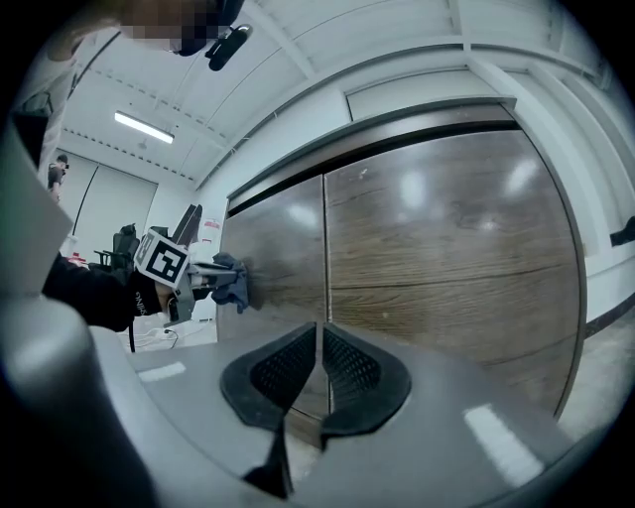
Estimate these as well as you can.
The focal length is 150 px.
Q: Is the spot at 219,299 set back farther from the camera than the spot at 416,147? Answer yes or no.
A: Yes.
Q: How far back is the spot at 232,251 relative to the spot at 411,298, as seen by the camera? Tell me briefly.
A: Just about 8.7 inches.
Q: How much further from the camera does the spot at 227,154 appear to be than the spot at 356,127? Answer in a sentence.
A: That's about 76.1 inches.
